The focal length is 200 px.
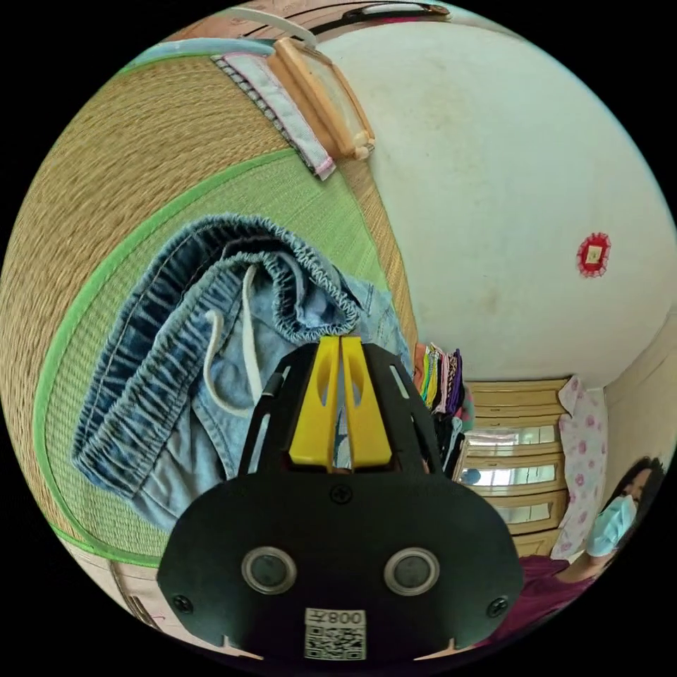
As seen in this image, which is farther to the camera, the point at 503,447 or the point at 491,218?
the point at 503,447

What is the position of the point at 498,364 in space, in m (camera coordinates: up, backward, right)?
(-0.242, -1.959, 1.904)

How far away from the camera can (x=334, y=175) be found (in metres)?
0.478

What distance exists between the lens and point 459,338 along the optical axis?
174.5cm

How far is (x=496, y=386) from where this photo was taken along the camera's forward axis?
2.208m

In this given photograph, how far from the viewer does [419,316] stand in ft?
5.390

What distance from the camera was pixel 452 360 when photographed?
1565mm

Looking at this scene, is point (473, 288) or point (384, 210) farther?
point (473, 288)

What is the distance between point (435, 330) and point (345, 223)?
59.05 inches

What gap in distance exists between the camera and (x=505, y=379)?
2189 mm

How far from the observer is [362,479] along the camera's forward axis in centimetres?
5.1

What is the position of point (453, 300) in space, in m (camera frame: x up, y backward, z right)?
(0.344, -1.384, 0.865)

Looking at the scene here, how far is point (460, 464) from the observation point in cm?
109.2

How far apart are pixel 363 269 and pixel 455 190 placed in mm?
723

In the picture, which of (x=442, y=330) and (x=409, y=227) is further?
(x=442, y=330)

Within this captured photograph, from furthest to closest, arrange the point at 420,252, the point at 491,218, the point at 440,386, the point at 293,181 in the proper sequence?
the point at 440,386, the point at 420,252, the point at 491,218, the point at 293,181

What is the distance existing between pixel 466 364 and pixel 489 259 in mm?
1479

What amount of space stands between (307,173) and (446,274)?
1158 mm

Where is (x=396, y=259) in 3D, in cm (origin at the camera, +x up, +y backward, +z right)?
(50.6, -108.5, 32.3)

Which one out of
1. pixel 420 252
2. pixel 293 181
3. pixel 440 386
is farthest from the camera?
pixel 440 386

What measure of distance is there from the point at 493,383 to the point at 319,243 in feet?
9.571

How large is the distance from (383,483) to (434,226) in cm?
125.9

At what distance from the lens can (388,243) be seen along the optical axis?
3.146ft
